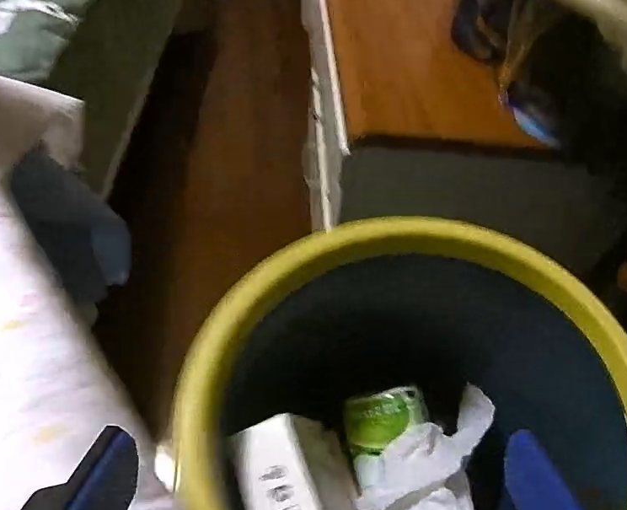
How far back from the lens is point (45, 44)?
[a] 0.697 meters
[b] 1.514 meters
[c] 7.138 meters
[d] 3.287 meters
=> [a]
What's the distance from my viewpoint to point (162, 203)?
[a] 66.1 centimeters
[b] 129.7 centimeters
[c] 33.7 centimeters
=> [b]
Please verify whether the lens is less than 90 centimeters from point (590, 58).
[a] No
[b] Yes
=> [b]
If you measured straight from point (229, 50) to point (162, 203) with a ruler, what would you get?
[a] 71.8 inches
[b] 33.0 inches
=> [b]
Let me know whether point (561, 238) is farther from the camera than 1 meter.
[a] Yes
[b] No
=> [b]
